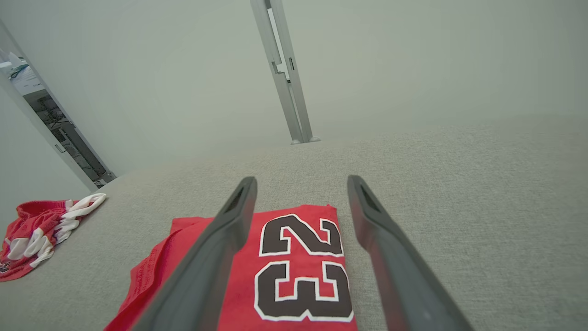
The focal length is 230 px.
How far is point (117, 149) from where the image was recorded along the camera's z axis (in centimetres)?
104.6

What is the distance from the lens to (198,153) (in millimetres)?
950

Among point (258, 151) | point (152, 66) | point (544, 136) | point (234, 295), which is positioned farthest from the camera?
point (152, 66)

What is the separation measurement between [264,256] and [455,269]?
6.38 inches

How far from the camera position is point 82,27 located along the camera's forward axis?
737mm

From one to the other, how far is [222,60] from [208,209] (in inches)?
21.75

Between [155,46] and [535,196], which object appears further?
[155,46]

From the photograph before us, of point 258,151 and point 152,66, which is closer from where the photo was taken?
point 258,151

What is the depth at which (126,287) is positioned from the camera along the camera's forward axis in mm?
264

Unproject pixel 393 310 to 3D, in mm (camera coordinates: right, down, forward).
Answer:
(28, 41, 63)

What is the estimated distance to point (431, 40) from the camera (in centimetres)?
56.8

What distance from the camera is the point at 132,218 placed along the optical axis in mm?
383

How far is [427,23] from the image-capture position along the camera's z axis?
54.9 cm

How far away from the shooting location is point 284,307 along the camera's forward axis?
0.168 metres

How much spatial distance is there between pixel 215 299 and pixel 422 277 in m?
0.058

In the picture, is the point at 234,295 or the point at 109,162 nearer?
the point at 234,295

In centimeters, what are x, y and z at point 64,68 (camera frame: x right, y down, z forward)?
(-90.4, -38.3, 84.7)

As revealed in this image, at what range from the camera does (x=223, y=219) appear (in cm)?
8.1

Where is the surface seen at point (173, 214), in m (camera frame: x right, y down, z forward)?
(-0.190, 0.078, 0.358)

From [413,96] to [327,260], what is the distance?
629 mm

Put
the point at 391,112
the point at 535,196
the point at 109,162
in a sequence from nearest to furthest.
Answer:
the point at 535,196 → the point at 391,112 → the point at 109,162

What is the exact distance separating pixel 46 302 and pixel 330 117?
2.400 feet

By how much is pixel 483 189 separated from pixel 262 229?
0.800 ft
